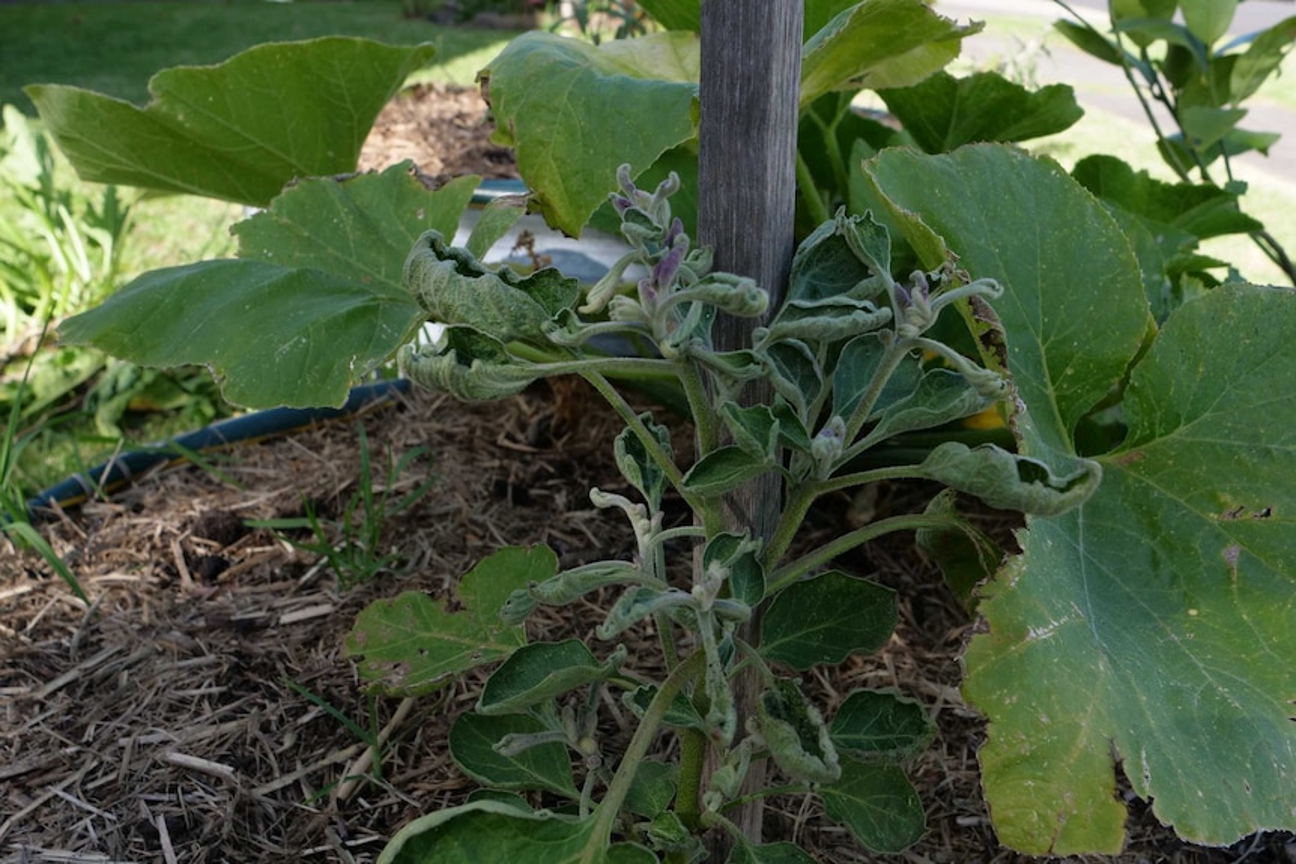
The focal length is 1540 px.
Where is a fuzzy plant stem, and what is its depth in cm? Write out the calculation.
Position in the image: (850, 544)
Endpoints: (767, 582), (953, 519)
Span in pixels = sqrt((953 - 767)^2 + (582 - 519)^2) = 196 px
Real span: about 9.7 cm
Distance from the camera = focal length * real span / span in pixels = 1540 * 9.7 / 196 = 76.2 cm
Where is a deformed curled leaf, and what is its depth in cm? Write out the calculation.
Position in the image: (1012, 478)
Endpoints: (920, 465), (1093, 490)
Span in pixels = sqrt((1093 - 920)^2 + (490 - 465)^2) = 175 px
Real span: about 7.6 cm
Distance from the camera = focal length * real span / span in pixels = 1540 * 7.6 / 175 = 66.9 cm
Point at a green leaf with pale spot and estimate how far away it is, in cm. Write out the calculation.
Position in the image: (287, 295)
Endpoints: (65, 340), (471, 196)
Span in pixels = sqrt((471 - 65)^2 + (340 - 196)^2) = 431 px
Real span: about 26.9 cm
Distance from the camera = focal length * real span / span in pixels = 1540 * 26.9 / 431 = 96.1 cm
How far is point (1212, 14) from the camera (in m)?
1.183
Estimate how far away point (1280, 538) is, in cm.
79.5
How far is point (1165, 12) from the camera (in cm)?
122.7
